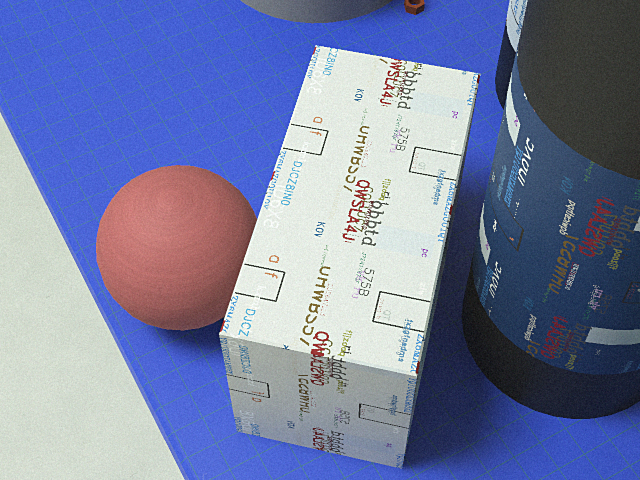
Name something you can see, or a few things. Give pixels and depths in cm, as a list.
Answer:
- ball [174,246]: 38.7 cm
- box [349,256]: 36.0 cm

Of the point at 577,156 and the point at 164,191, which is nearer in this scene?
the point at 577,156

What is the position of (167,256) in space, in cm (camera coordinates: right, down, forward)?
(-5.7, 0.6, 38.7)

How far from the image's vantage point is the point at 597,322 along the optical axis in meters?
0.350

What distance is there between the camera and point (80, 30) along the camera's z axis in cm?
53.5

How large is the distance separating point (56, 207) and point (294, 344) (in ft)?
0.590

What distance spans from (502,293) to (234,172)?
0.160 metres

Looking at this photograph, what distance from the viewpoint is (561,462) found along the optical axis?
0.404 metres

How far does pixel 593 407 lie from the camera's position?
40.5 cm

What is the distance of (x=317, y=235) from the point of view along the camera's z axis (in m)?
0.365

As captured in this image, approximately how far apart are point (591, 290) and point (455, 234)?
13.2 cm

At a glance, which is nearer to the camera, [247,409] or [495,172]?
[495,172]

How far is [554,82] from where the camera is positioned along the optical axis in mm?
284

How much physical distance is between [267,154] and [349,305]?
15.7 cm

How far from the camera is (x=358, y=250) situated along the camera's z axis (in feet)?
1.185

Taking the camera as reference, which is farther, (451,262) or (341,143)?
(451,262)

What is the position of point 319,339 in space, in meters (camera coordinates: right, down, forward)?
(0.000, 0.033, 0.342)

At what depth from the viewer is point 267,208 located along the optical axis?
1.219ft
